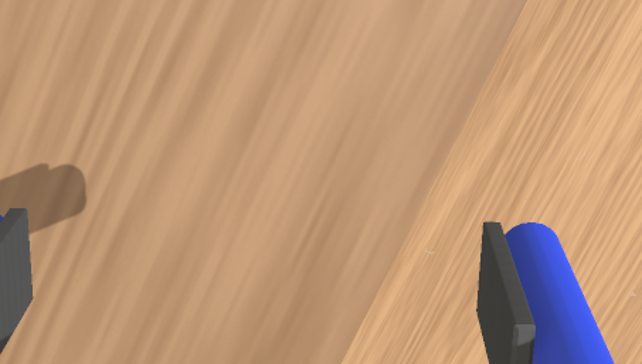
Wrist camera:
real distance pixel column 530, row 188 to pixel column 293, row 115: 6.5 cm
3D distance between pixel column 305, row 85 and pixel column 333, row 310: 6.3 cm
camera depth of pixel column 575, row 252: 30.7 cm
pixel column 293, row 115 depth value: 29.6 cm
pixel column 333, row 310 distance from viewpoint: 31.3 cm
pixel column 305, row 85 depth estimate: 29.3 cm
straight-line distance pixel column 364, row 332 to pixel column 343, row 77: 7.2 cm
